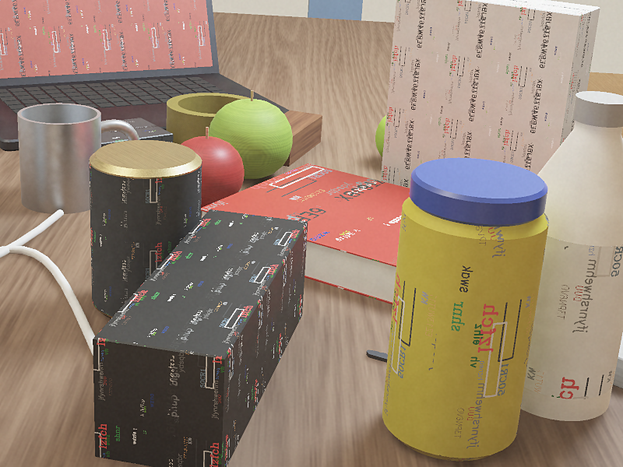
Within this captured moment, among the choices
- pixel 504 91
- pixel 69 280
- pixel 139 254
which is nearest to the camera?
pixel 139 254

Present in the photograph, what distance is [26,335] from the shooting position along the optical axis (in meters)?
0.667

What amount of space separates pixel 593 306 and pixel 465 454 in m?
0.112

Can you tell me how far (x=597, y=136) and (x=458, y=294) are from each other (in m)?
0.127

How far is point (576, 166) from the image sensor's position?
1.860ft

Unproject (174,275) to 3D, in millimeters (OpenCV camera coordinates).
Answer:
(-79, 24, 596)

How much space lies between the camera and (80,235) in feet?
2.733

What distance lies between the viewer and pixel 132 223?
2.165 ft

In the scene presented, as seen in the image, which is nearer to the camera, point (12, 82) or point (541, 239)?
point (541, 239)

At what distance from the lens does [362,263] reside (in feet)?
2.461

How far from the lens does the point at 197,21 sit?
1.344 meters

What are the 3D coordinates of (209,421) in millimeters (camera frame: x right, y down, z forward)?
(-52, 96, 521)

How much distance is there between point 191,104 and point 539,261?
0.628 m

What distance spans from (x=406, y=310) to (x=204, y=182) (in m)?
0.369

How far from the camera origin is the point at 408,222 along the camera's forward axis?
0.531 m

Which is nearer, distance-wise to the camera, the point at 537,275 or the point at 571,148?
the point at 537,275

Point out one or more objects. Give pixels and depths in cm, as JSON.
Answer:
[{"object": "bottle", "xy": [580, 268], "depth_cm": 57.2}, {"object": "box", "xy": [483, 81], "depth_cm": 86.7}]

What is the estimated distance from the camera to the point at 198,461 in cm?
53.1
